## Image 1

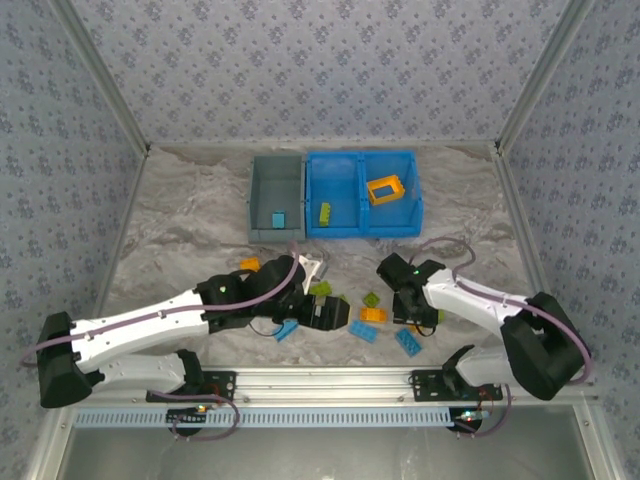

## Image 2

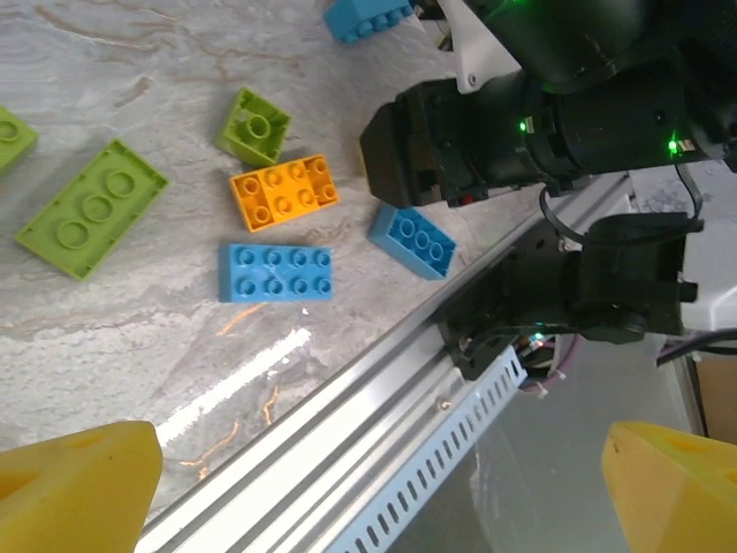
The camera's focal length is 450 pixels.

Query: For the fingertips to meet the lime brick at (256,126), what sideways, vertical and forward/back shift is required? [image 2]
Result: 0.07m left, 0.04m up, 0.20m forward
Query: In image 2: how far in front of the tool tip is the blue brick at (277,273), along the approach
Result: About 0.16m
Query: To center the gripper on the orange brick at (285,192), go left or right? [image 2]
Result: Left
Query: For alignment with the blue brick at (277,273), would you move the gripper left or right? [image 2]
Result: Left
